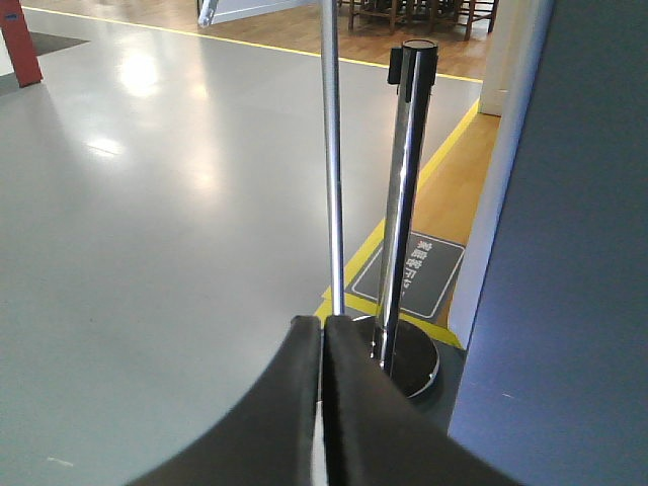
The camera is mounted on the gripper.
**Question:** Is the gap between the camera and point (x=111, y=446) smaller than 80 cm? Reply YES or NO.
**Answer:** NO

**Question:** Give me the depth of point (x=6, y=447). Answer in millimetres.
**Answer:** approx. 1178 mm

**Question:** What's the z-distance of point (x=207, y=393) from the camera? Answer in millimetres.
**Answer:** approx. 1299 mm

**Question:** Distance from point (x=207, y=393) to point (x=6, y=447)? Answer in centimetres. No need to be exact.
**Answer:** approx. 47 cm

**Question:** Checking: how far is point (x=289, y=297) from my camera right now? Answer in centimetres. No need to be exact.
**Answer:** approx. 161 cm

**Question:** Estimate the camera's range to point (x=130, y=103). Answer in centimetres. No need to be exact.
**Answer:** approx. 319 cm

